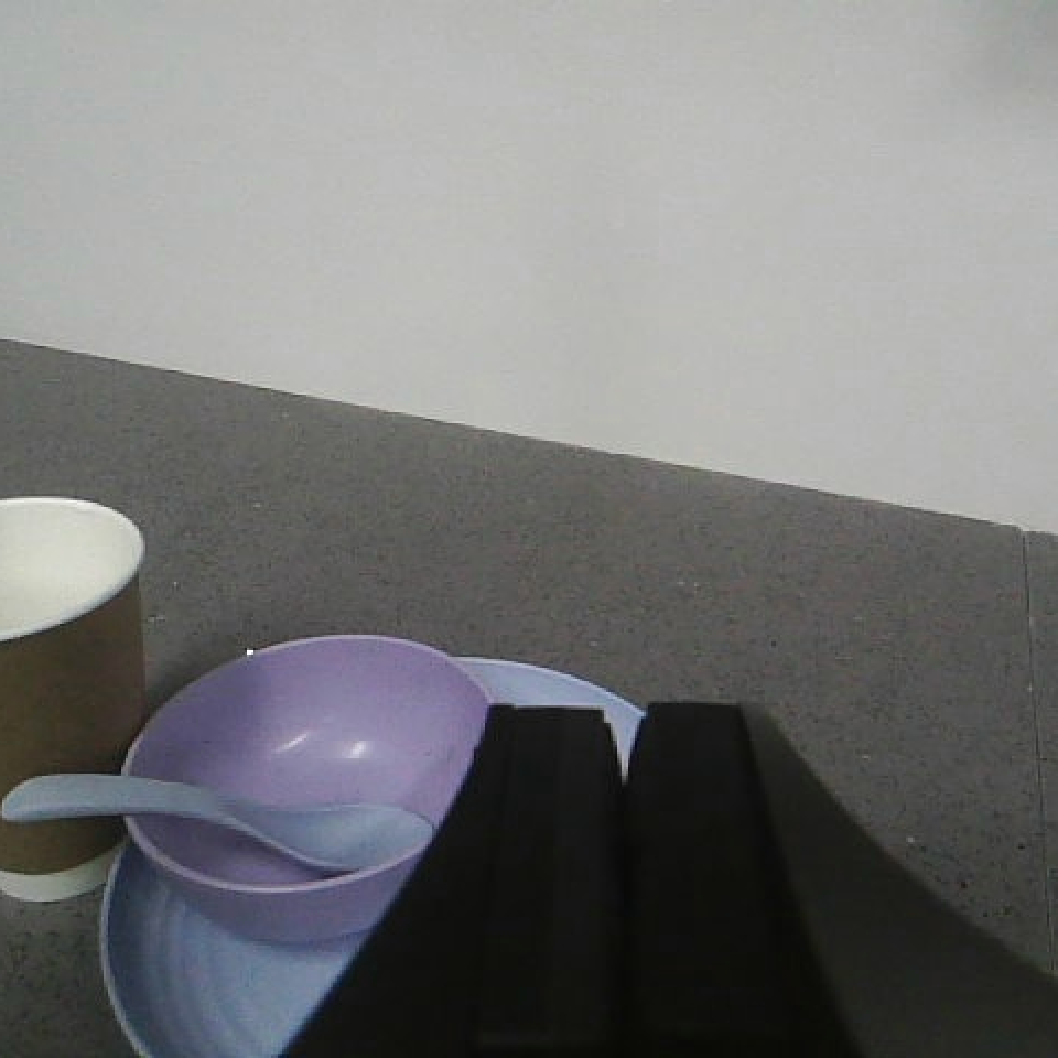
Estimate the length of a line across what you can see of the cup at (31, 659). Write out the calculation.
Physical size ≈ 14.9 cm
Endpoints: (31, 499), (31, 900)
Apparent size = 900 - 499 = 401 px
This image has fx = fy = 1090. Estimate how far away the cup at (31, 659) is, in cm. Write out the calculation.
Depth = focal length · physical size / apparent size = 1090 · 14.9 / 401 = 40.5 cm
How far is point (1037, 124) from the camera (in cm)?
59.7
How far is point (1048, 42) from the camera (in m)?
0.578
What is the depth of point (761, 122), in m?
0.634
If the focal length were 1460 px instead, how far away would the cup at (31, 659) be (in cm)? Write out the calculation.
Depth = focal length · physical size / apparent size = 1460 · 14.9 / 401 = 54.2 cm
